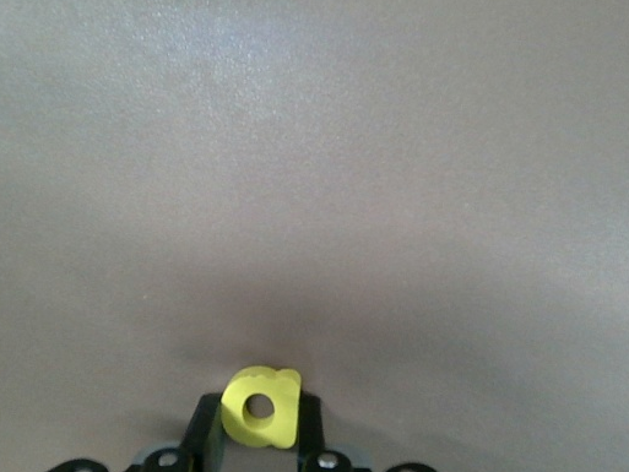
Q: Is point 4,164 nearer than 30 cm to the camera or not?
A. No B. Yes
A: B
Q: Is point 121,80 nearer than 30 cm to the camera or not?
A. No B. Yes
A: B
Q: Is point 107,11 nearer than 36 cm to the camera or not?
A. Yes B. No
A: A
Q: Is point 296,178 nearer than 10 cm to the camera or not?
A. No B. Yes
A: A
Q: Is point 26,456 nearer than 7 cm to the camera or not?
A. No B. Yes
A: A
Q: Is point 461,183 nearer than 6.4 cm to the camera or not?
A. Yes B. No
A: B
